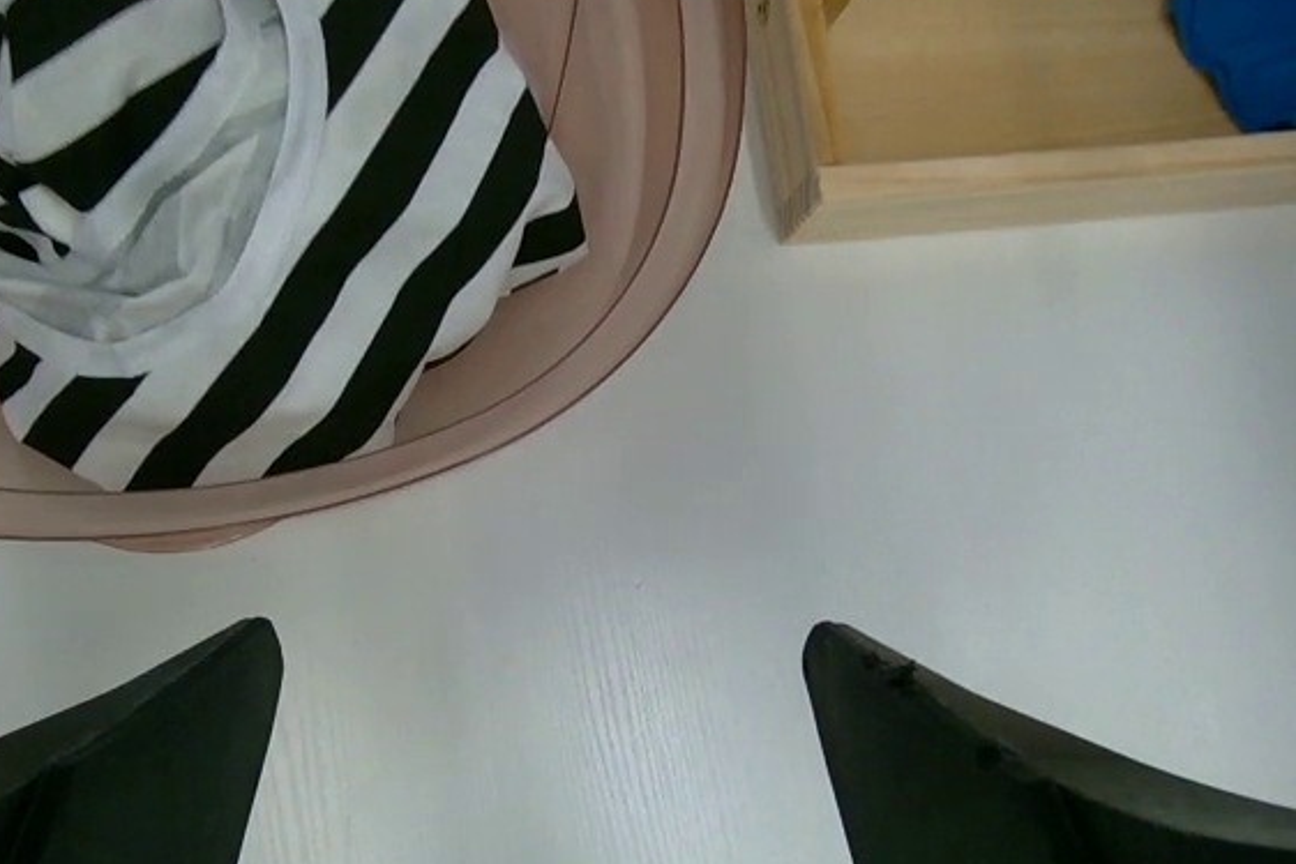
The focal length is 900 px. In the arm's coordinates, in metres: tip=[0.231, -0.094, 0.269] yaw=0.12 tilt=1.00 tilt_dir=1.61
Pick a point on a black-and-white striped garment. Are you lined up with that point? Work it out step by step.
Black-and-white striped garment: at (282, 220)
Spot straight below the gripper: (480, 645)
Error right in the picture ≈ -0.074 m
Error up in the picture ≈ 0.139 m
Picture right, in the arm's axes = (cos(yaw), sin(yaw)) = (cos(0.12), sin(0.12)) = (0.993, 0.120)
Picture up, in the arm's axes = (-sin(yaw), cos(yaw)) = (-0.120, 0.993)
Move = error right × picture right + error up × picture up = -0.074 × (0.993, 0.120) + 0.139 × (-0.120, 0.993) = (-0.090, 0.129) m
Target = tip + move = (0.231, -0.094) + (-0.090, 0.129) = (0.141, 0.035) m
Length of the move = √((-0.090)² + 0.129²) = 0.157 m
Lined up (within 0.02 m)? 0.157 ≥ 0.02, so no
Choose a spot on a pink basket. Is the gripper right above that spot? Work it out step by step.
Pink basket: at (674, 266)
Spot straight below the gripper: (480, 645)
Error right in the picture ≈ 0.062 m
Error up in the picture ≈ 0.135 m
Picture right, in the arm's axes = (cos(yaw), sin(yaw)) = (cos(0.12), sin(0.12)) = (0.993, 0.120)
Picture up, in the arm's axes = (-sin(yaw), cos(yaw)) = (-0.120, 0.993)
Move = error right × picture right + error up × picture up = 0.062 × (0.993, 0.120) + 0.135 × (-0.120, 0.993) = (0.045, 0.141) m
Target = tip + move = (0.231, -0.094) + (0.045, 0.141) = (0.276, 0.047) m
Length of the move = √(0.045² + 0.141²) = 0.148 m
Lined up (within 0.02 m)? 0.148 ≥ 0.02, so no
